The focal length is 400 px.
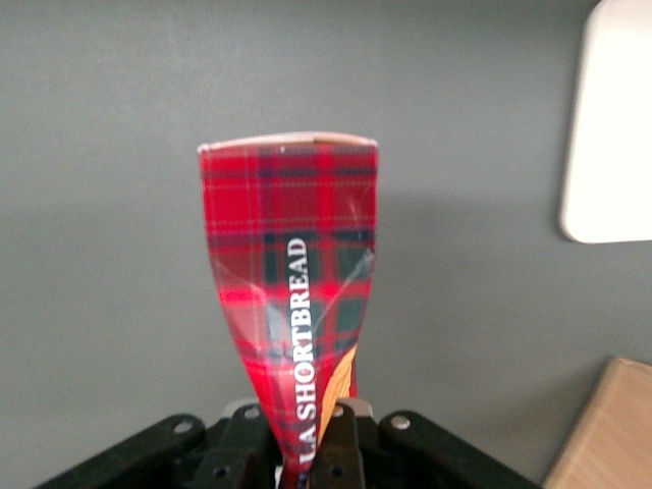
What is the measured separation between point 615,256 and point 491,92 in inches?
10.31

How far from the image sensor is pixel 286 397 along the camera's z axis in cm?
9.3

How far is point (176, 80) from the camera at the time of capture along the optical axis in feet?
1.288

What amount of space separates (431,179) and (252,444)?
0.391 metres

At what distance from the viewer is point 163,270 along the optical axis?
1.453ft

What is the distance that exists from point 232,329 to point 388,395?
464mm

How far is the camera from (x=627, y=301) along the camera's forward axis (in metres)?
0.505

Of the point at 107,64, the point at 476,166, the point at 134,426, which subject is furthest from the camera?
the point at 134,426

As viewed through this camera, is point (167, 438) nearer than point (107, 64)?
Yes

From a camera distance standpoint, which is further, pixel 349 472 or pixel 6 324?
pixel 6 324

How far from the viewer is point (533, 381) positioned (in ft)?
1.723

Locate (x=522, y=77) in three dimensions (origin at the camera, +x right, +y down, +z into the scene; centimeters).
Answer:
(20.8, -18.5, 42.2)

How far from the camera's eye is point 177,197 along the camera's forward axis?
0.423 metres

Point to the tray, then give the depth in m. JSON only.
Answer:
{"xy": [611, 122], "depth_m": 0.431}

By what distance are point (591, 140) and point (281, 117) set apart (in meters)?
0.345

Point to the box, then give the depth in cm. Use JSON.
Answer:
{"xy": [289, 285], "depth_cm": 9.1}

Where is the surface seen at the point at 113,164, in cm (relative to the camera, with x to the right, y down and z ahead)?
(-22.4, -8.9, 40.9)

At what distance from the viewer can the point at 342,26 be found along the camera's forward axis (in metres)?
0.393

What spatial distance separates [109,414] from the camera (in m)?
0.485
